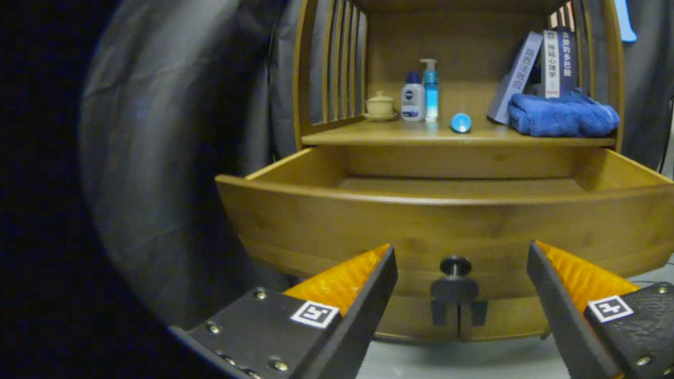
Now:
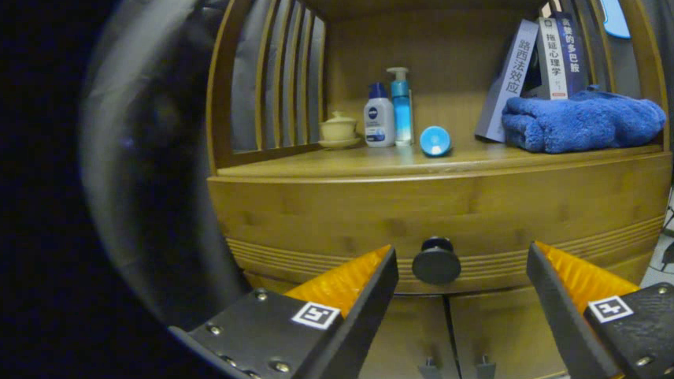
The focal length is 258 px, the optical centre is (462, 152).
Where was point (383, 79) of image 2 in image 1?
[417, 67]
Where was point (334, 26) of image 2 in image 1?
[373, 18]
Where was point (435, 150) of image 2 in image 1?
[460, 129]
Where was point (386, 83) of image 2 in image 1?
[419, 71]
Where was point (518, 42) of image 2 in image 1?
[525, 50]
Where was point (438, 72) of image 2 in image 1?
[461, 63]
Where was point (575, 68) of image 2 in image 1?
[567, 72]
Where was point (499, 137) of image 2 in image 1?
[504, 120]
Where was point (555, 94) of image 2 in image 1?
[549, 92]
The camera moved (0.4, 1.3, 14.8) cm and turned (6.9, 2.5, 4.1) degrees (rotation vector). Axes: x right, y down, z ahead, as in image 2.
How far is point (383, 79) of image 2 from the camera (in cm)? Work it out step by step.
Same point in image 1: (417, 67)
Lens distortion: too large to triangulate
Estimated depth: about 55.2 cm
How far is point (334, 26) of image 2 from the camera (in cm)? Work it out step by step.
Same point in image 1: (373, 18)
Lens distortion: too large to triangulate
Estimated depth: about 51.3 cm
